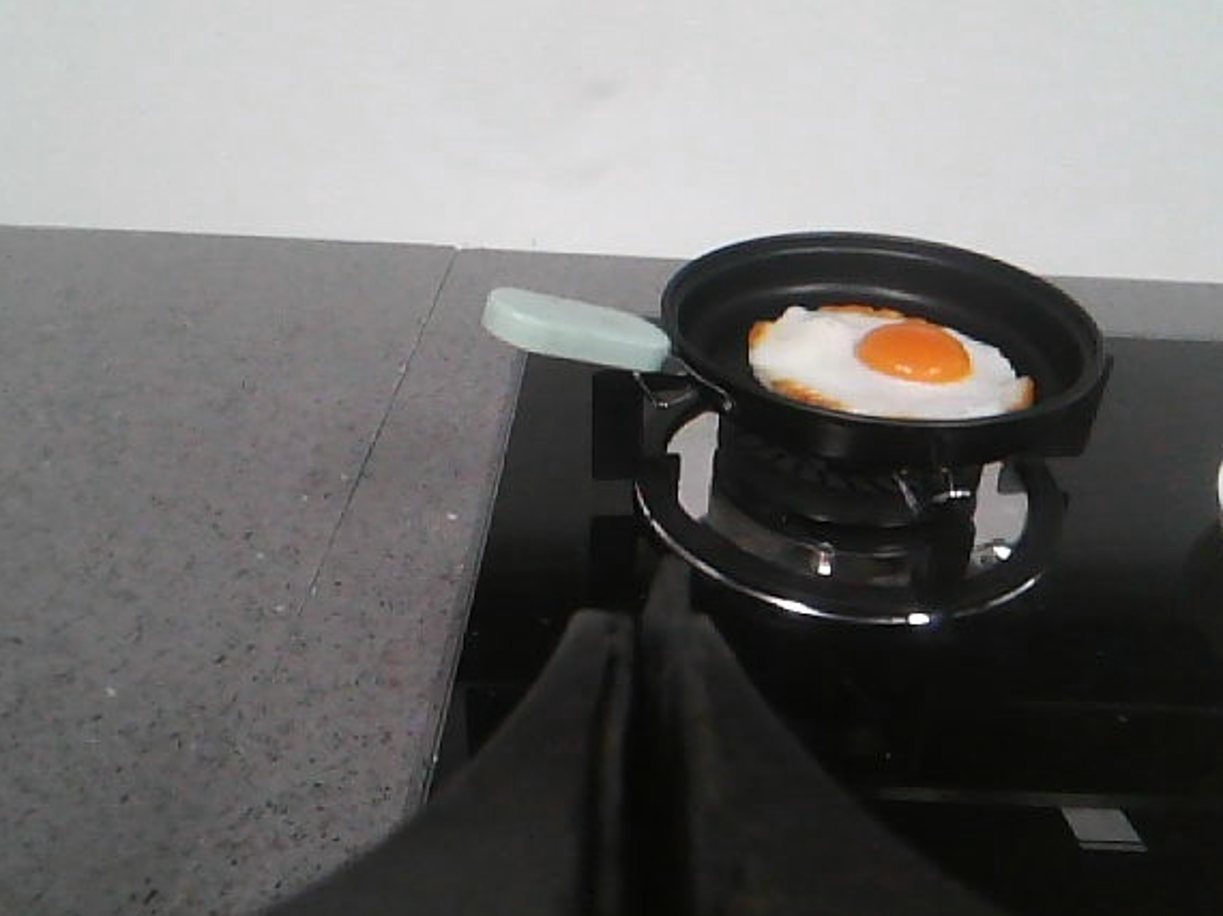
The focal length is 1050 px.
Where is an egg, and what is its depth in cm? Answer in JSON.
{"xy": [867, 361], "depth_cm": 40.3}
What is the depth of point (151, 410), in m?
0.491
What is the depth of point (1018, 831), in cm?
31.0
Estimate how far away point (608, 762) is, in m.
0.092
